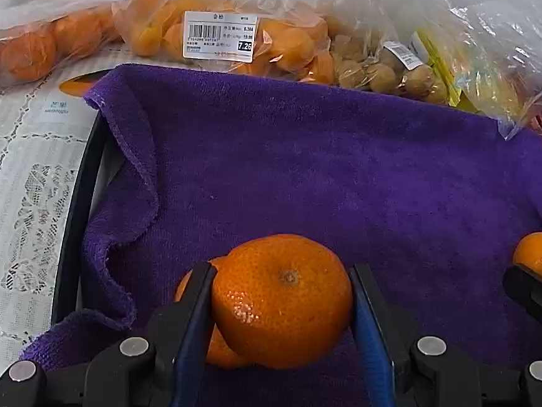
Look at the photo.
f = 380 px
sensor-to-purple towel distance = 9.6 inches
width (the orange @ [282, 298]) = 1.5 inches
depth to the orange @ [282, 298] = 3.7 inches
Distance (the purple towel @ [418, 190], the orange @ [282, 298]) = 6.9 inches
